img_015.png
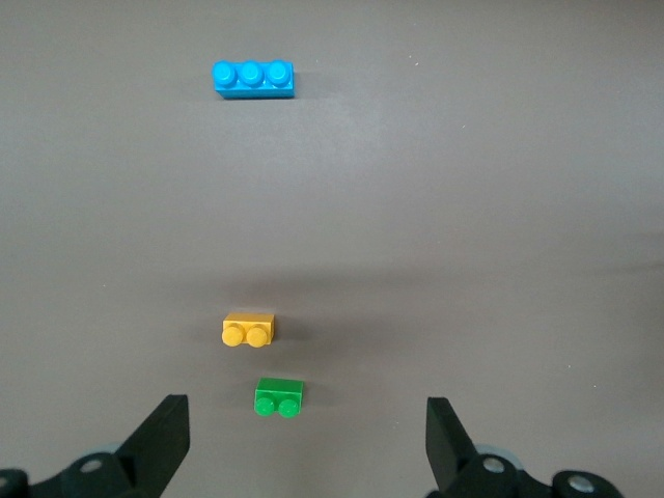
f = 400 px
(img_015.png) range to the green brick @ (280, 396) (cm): 53.8
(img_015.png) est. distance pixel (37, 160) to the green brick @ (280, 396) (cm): 44.7
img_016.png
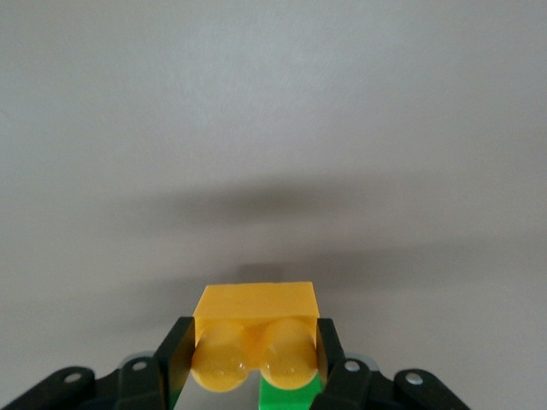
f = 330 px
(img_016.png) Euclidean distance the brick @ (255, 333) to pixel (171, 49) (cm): 19.2
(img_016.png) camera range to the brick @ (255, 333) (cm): 15.7
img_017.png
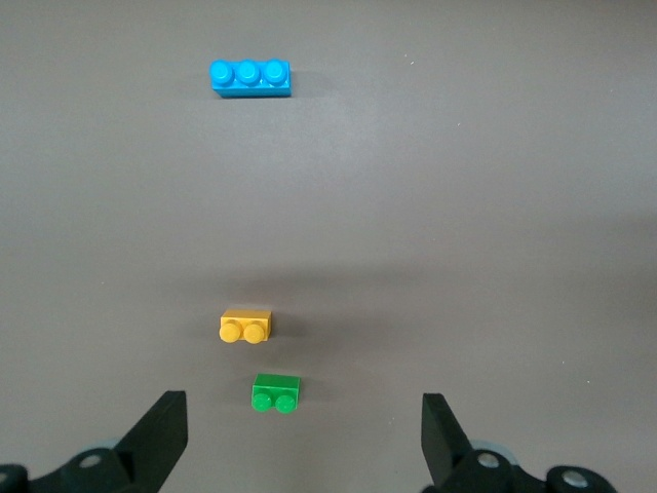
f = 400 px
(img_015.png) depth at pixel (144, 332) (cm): 56.4
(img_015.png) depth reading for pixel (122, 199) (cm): 53.5
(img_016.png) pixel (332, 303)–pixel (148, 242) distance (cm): 15.6
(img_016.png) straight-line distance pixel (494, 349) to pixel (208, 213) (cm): 27.2
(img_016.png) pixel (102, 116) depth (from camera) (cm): 23.5
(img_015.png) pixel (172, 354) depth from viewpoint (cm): 57.0
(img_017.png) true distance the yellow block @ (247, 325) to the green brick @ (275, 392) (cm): 10.1
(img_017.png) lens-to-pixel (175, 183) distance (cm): 53.4
